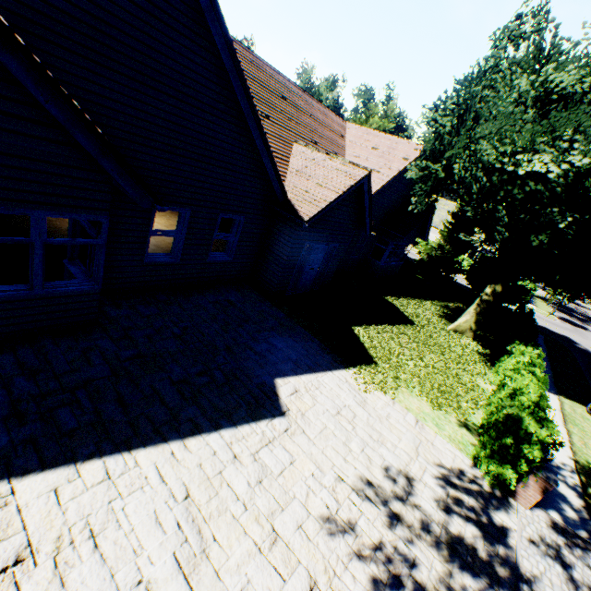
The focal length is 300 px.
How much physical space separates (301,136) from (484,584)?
47.7ft

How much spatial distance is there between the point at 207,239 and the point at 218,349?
356cm

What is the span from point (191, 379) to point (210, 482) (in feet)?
7.26

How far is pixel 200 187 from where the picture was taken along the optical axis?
315 inches

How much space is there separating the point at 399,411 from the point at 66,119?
9017 mm

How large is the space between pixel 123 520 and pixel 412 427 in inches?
254

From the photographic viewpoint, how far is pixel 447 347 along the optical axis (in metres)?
13.1

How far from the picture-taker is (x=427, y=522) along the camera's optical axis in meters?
5.39

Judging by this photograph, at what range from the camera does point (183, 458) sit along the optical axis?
4.80 metres

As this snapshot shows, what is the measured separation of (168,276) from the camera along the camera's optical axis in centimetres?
876

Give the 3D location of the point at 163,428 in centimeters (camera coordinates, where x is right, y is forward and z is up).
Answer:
(-228, 512, -230)

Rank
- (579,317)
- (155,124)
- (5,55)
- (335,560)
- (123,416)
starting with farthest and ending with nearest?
(579,317) → (155,124) → (123,416) → (335,560) → (5,55)

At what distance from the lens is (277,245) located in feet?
35.5

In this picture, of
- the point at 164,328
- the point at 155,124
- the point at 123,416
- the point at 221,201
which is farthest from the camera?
the point at 221,201

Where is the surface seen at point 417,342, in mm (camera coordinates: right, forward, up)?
(5169, 12484, -1970)

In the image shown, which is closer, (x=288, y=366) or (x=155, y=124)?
(x=155, y=124)

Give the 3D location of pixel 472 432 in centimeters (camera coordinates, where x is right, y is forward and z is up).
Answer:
(498, 833, -386)

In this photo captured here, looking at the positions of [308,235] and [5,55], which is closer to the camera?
[5,55]

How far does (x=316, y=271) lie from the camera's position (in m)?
12.9

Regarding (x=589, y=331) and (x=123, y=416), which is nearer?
(x=123, y=416)

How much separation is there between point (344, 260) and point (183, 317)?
36.5 ft

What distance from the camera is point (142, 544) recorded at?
3.70 m

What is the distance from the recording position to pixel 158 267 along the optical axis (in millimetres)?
8344
